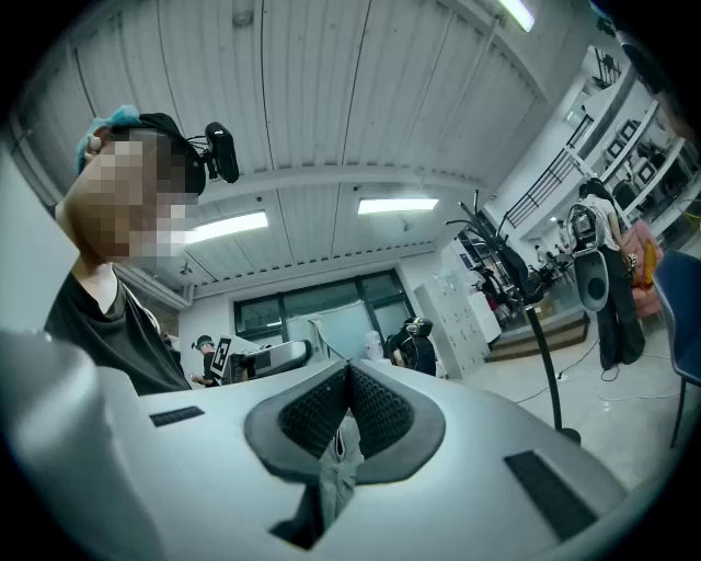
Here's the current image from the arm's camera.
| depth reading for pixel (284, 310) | 3.16 m. |
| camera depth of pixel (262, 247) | 2.34 m. |
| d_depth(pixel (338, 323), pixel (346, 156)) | 1.72 m. |
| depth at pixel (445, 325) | 2.63 m. |
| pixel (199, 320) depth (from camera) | 2.38 m. |
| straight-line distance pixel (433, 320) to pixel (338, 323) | 1.82 m. |
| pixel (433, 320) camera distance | 2.86 m. |
